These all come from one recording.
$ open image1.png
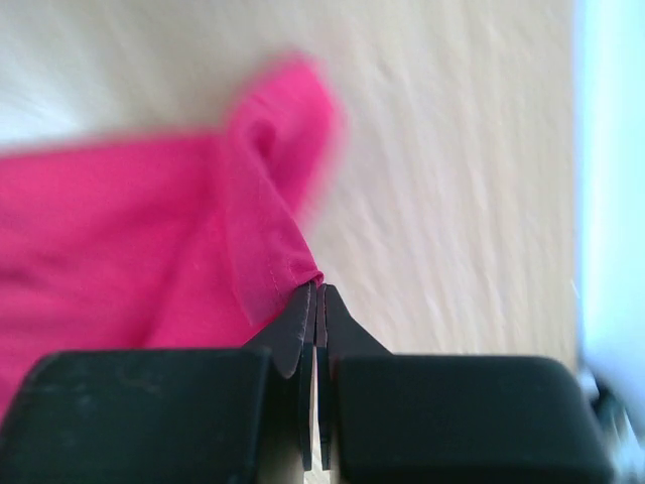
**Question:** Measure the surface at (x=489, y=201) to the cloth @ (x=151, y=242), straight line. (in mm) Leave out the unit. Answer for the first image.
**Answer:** 236

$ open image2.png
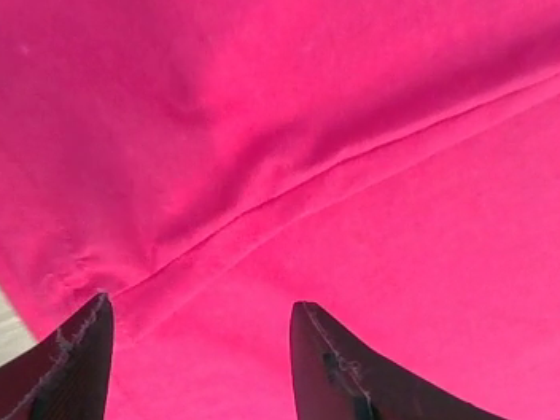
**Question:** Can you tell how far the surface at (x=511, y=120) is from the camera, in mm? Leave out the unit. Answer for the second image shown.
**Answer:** 214

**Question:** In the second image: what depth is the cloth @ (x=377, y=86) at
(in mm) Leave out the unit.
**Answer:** 196

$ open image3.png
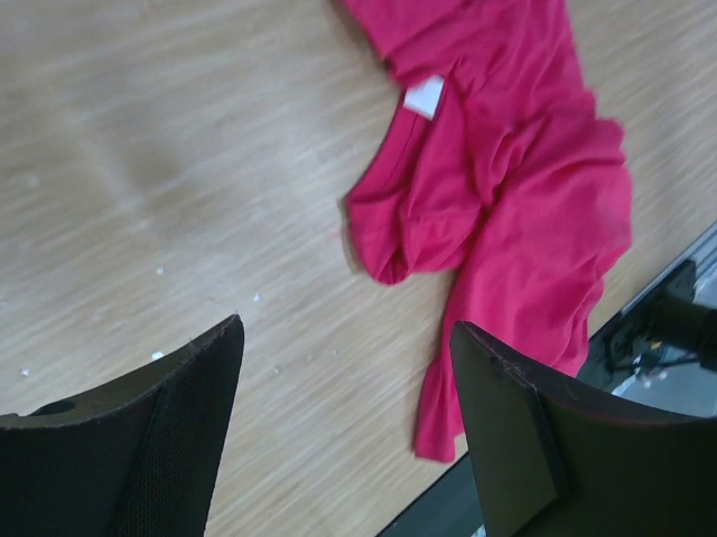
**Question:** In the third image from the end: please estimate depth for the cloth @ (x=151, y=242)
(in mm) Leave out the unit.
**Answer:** 185

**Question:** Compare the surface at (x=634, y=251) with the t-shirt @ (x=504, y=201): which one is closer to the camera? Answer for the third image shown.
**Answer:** t-shirt @ (x=504, y=201)

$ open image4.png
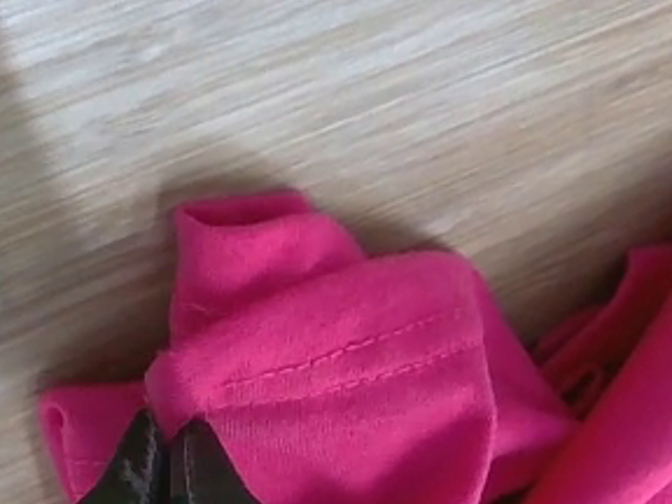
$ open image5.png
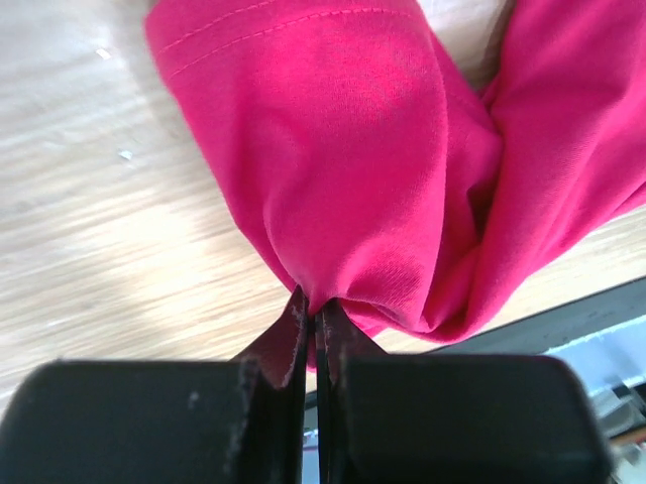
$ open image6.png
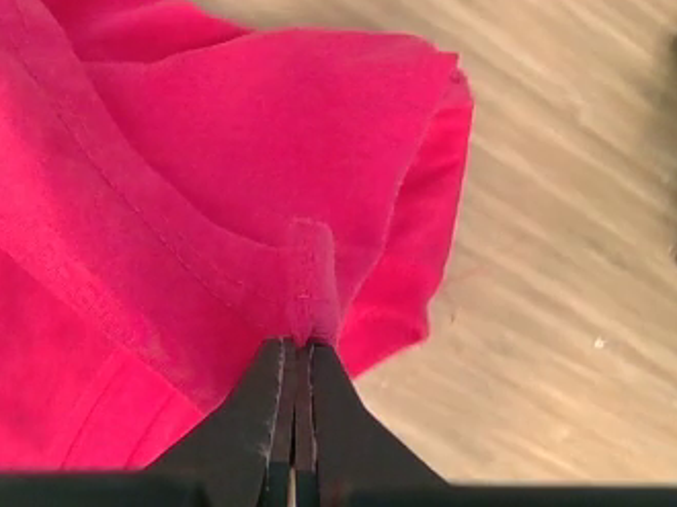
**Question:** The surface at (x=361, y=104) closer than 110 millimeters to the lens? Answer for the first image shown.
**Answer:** No.

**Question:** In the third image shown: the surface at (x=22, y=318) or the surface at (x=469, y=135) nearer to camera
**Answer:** surface at (x=22, y=318)

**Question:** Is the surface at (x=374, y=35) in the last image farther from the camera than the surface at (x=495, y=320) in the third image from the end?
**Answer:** Yes.

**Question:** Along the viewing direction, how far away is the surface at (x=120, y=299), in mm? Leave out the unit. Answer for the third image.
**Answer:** 236

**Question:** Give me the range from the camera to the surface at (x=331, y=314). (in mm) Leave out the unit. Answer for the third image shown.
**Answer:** 311

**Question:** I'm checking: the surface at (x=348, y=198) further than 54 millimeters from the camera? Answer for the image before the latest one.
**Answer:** Yes.

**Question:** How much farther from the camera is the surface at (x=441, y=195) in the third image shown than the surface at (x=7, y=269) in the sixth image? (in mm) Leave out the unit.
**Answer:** 54

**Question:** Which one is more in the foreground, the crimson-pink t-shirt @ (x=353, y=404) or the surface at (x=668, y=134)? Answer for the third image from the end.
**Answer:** crimson-pink t-shirt @ (x=353, y=404)

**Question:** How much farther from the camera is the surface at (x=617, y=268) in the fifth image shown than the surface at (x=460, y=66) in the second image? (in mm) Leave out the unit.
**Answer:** 166

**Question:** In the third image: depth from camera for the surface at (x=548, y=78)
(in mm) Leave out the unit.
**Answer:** 345

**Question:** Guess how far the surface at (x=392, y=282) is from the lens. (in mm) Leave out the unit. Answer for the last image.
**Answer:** 281

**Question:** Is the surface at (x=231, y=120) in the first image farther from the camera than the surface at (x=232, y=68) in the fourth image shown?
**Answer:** Yes.

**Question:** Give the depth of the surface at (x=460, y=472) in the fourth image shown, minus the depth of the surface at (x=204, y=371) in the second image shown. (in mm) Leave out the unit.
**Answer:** -67

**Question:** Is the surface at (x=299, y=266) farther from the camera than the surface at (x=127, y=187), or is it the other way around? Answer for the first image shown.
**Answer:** surface at (x=127, y=187)

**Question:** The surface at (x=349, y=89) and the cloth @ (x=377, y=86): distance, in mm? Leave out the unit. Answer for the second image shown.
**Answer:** 9

